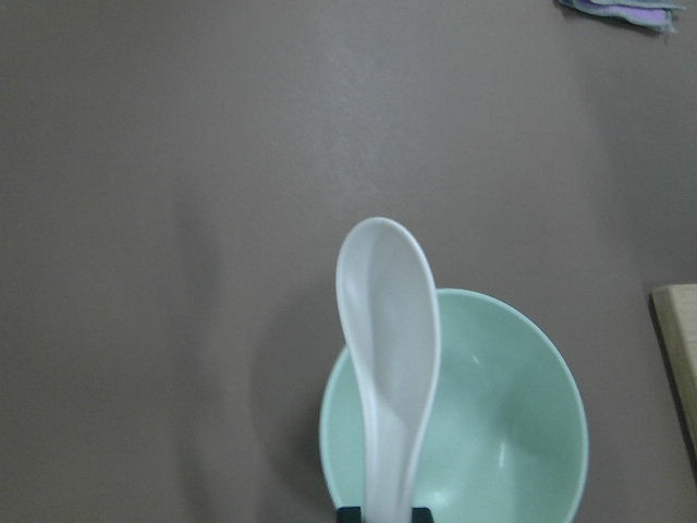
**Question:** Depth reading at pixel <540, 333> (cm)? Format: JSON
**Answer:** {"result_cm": 26.2}

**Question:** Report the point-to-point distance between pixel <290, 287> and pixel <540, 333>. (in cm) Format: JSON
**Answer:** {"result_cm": 13.8}

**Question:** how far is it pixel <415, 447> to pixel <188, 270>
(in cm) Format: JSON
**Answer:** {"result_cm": 17.0}

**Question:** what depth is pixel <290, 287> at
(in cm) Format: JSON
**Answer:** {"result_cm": 29.1}

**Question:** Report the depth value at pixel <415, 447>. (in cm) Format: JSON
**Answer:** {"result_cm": 16.0}

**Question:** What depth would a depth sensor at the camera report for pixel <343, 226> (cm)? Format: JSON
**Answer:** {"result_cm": 31.2}

